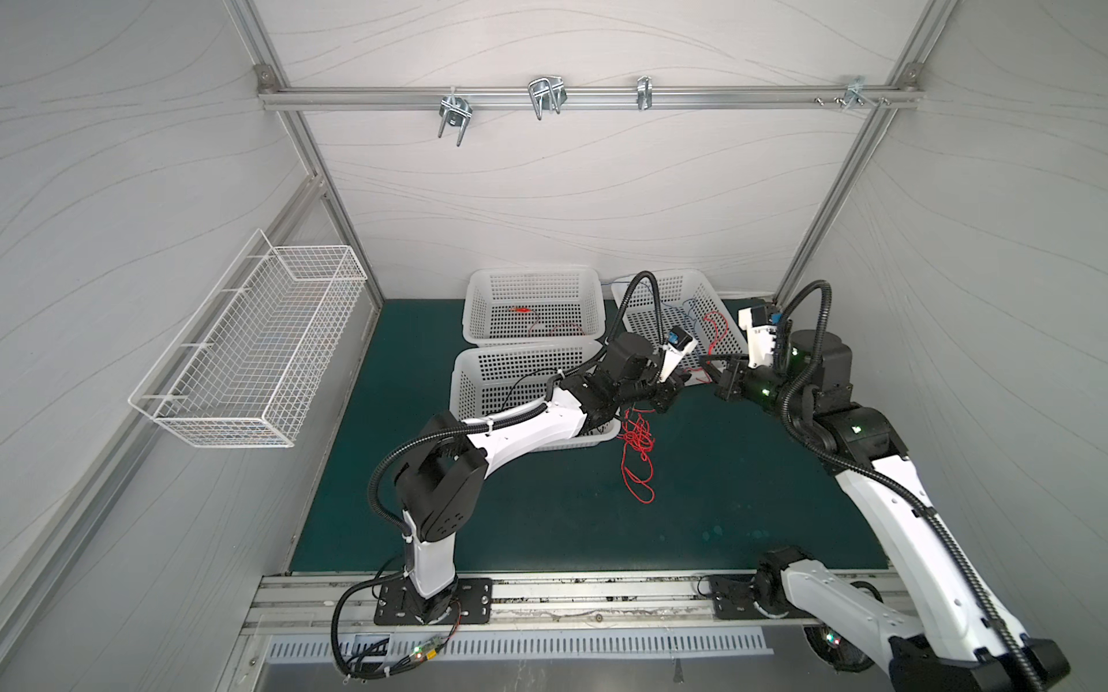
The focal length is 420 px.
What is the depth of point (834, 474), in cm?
49.7
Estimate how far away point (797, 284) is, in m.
1.205
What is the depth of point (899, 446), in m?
0.474
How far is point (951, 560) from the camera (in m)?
0.409
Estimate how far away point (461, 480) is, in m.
0.458
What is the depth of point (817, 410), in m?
0.519
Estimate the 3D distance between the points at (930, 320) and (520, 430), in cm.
77.9
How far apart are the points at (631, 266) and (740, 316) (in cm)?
57.4
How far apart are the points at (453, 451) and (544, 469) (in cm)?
43.0
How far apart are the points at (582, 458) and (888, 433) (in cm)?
56.8
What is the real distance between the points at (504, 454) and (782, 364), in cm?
37.9
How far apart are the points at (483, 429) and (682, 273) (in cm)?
84.9
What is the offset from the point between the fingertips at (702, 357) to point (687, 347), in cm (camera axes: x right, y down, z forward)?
-3.0, -1.8, -1.4
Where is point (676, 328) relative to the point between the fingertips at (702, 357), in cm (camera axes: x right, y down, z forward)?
-4.9, -4.8, -2.1
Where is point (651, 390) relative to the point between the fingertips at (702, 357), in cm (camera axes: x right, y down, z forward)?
-8.6, 5.5, -0.4
